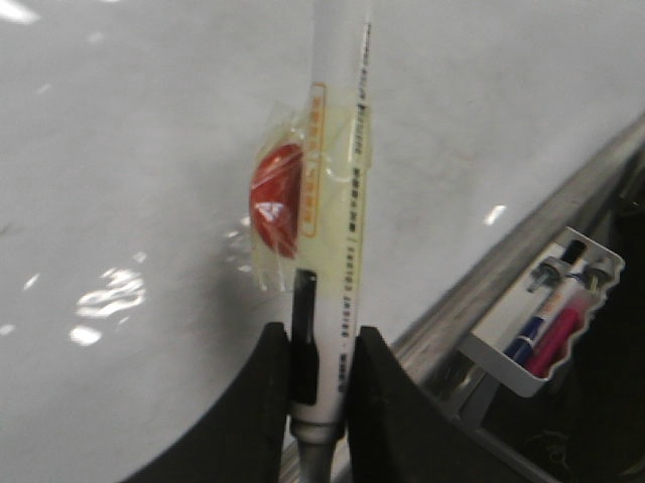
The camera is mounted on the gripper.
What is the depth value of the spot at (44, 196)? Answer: ~0.128 metres
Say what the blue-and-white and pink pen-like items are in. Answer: They are in the small white container on the right.
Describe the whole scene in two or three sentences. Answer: A dark gripper at the bottom holds a long white object with printed characters along it, in front of a shiny grey-white surface. Behind the object is a small clear or yellowish wrapper with something red in it. To the right, past the edge of the surface, a small white container sits in a dark area.
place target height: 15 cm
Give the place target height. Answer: 15 cm
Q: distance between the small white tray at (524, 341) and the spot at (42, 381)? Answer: ~0.380 metres
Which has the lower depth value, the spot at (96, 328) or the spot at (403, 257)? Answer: The spot at (96, 328)
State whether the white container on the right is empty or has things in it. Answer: It has several things in it.
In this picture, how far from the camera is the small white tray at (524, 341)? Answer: ~0.414 metres
